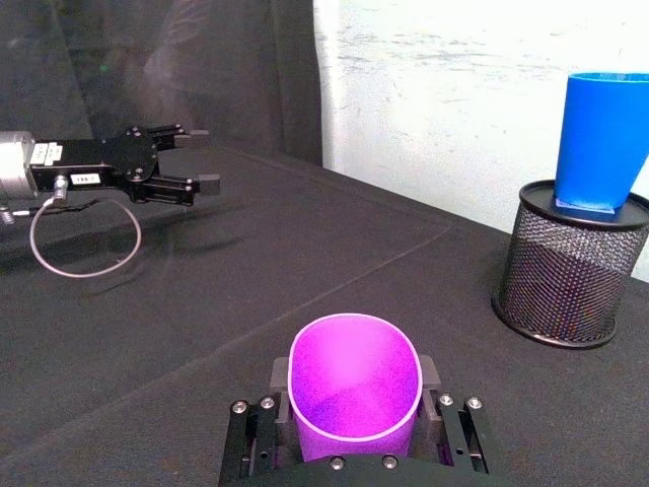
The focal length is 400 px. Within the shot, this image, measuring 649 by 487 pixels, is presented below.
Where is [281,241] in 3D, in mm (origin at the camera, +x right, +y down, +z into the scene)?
(-46, -2, 439)

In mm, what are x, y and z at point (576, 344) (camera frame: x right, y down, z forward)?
(179, 71, 281)

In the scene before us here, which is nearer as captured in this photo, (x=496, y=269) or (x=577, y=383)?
(x=577, y=383)

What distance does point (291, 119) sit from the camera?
91.5cm

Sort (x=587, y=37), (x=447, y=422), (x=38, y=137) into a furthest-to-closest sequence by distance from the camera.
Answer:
(x=38, y=137)
(x=587, y=37)
(x=447, y=422)

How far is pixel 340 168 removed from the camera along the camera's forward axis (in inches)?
42.56

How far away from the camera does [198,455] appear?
219 mm

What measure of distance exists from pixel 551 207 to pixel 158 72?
0.741m

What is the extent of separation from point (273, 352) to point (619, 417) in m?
0.218

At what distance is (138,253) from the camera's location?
422mm

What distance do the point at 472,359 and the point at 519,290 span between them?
65 mm

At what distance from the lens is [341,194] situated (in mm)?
563

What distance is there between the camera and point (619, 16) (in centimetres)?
51.0

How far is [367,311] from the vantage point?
0.329 metres

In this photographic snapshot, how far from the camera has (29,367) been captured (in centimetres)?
27.9

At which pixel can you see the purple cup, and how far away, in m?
(354, 391), 0.176 m

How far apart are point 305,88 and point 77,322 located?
2.429ft

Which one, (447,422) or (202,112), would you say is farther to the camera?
(202,112)
